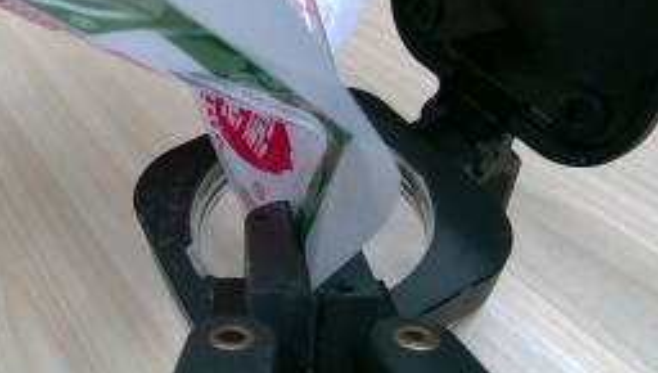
Taking depth into account, the spot at pixel [600, 348] and the spot at pixel [373, 366] are 15.7 centimetres apart.
The camera is separated from the spot at pixel [209, 363] by 6.3 centimetres.
Relative to the camera, the spot at pixel [299, 222] sits at a depth of 9.4 centimetres.
The actual distance between the spot at pixel [209, 363] and the spot at pixel [196, 199] is close to 7.8 centimetres.
The distance separating the spot at pixel [548, 96] and the spot at pixel [155, 150] is roughly 18.7 centimetres.
The distance from the camera to the spot at pixel [373, 366] is 7.1 centimetres.
